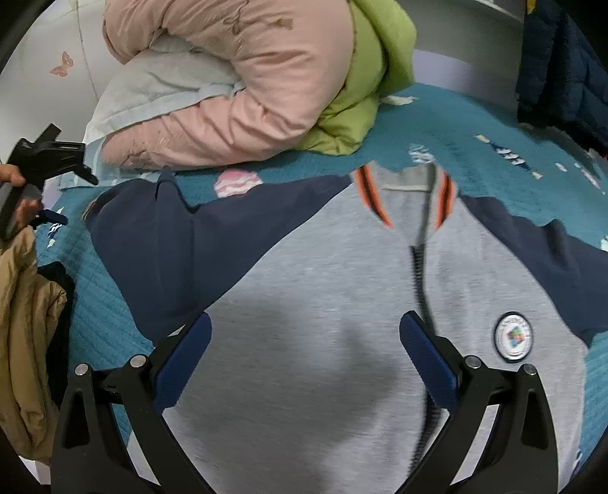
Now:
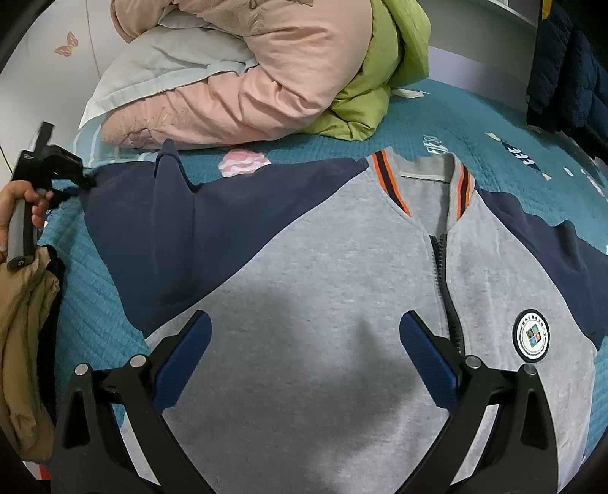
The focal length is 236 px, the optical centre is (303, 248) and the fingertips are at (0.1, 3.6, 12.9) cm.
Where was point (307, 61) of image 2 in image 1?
[289, 85]
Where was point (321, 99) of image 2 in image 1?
[305, 120]
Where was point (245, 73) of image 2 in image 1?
[234, 97]
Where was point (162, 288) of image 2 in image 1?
[166, 303]
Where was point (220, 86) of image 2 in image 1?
[211, 110]
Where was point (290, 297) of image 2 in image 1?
[279, 308]
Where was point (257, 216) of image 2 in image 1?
[249, 235]
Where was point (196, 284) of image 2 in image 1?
[196, 299]
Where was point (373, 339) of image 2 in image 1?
[352, 344]
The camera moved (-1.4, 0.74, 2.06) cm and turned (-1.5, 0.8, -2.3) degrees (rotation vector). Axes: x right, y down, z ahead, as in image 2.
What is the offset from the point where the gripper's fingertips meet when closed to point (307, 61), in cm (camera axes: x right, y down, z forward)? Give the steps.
Same point in image 1: (289, 85)
Lens distortion: too large to triangulate
Depth by eye ~ 18.6 cm
Right of the camera ~ 0.4 cm
Down from the camera ~ -19.3 cm
Offset = (right, down, depth) - fingertips = (0.4, -19.3, 18.6) - (0.1, 3.6, 12.9) = (0.3, -22.9, 5.7) cm
Between the fingers? no
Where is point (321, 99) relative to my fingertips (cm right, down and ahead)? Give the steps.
Same point in image 1: (305, 120)
Lens distortion: too large to triangulate
Depth by eye ~ 21.6 cm
Right of the camera ~ 2.0 cm
Down from the camera ~ -16.1 cm
Offset = (right, down, depth) - fingertips = (2.0, -16.1, 21.6) - (0.1, 3.6, 12.9) = (1.9, -19.7, 8.7) cm
Between the fingers? no
